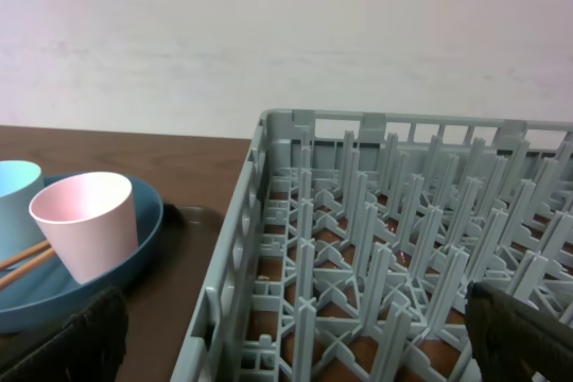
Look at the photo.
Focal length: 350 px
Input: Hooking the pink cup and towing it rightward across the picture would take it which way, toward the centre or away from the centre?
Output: toward the centre
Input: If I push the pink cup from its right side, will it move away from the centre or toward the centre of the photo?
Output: away from the centre
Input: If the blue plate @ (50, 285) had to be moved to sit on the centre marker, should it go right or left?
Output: right
